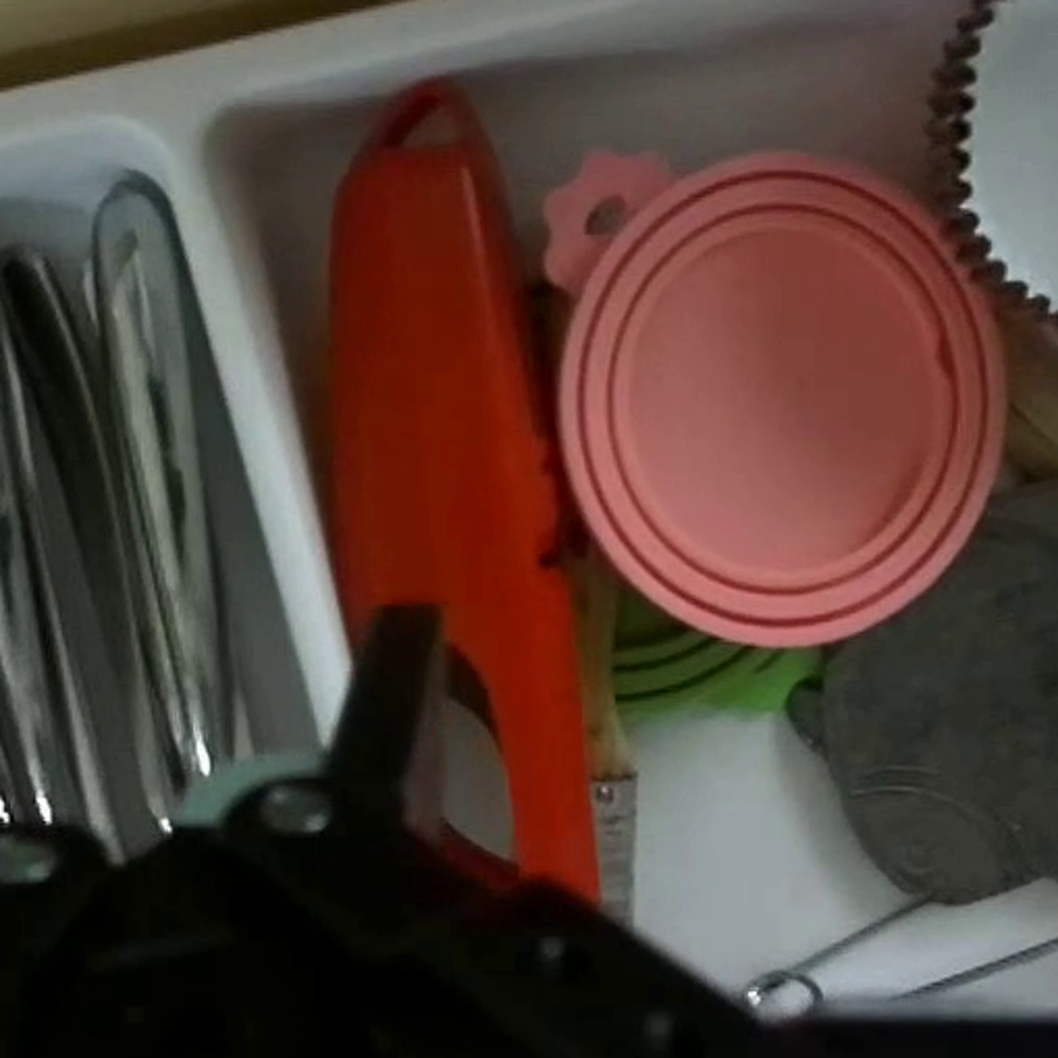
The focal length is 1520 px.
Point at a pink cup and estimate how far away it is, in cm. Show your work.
Pixel: (784, 360)
Edge pixels: (770, 154), (788, 645)
Size in pixels = sqrt((788 - 770)**2 + (645 - 154)**2) = 491 px
True size ~ 9.0 cm
Depth = focal length * true size / size in pixels = 1520 * 9.0 / 491 = 27.9 cm
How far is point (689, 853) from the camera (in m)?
0.317
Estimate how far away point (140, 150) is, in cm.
24.9
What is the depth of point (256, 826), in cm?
11.2
